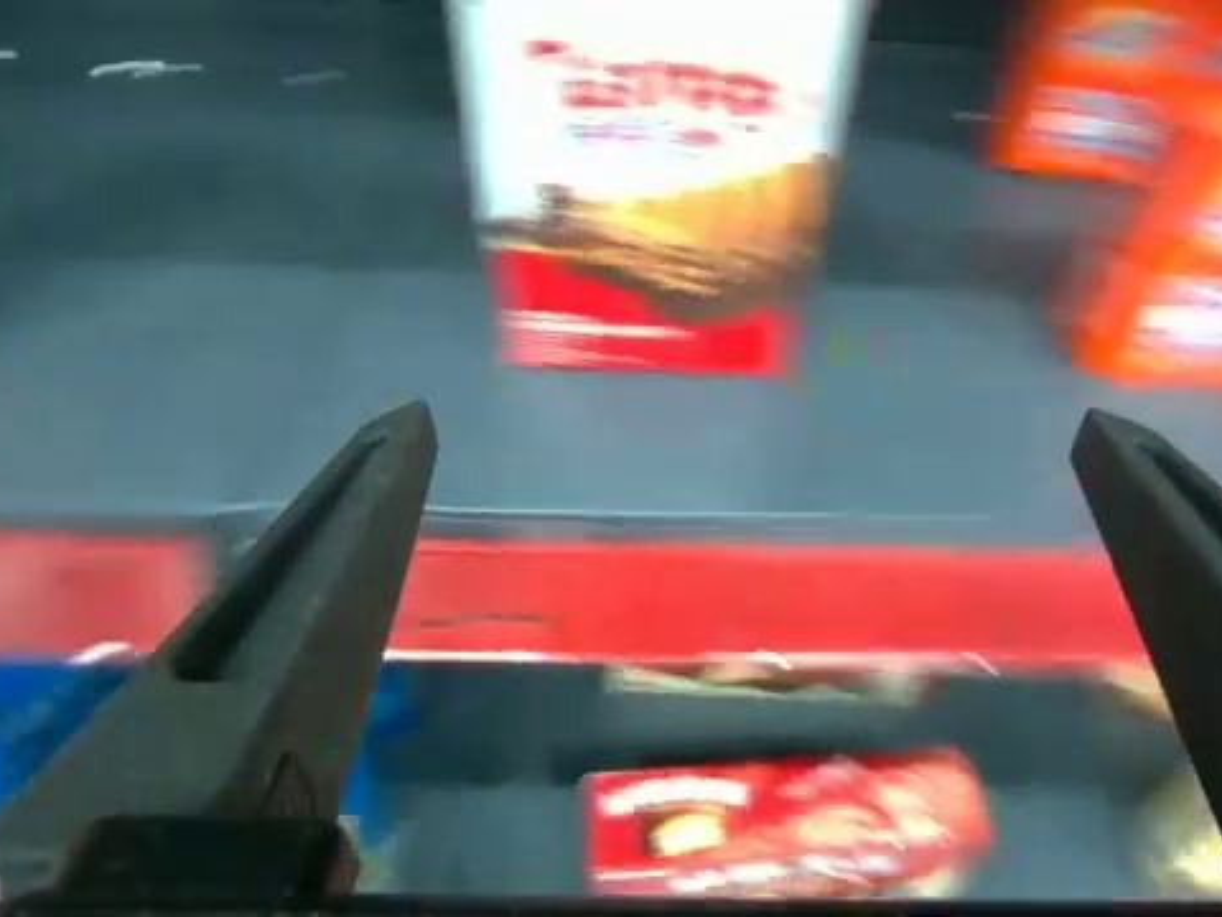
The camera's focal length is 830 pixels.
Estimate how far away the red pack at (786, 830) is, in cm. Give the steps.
Real size ≈ 26.1 cm
Edges: (585, 842), (991, 818)
Size in the image = sqrt((991 - 585)^2 + (842 - 818)^2) = 407 px
Depth = focal length * real size / size in the image = 830 * 26.1 / 407 = 53.2 cm
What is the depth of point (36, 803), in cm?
6.3
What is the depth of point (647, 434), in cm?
28.2
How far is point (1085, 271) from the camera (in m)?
0.384
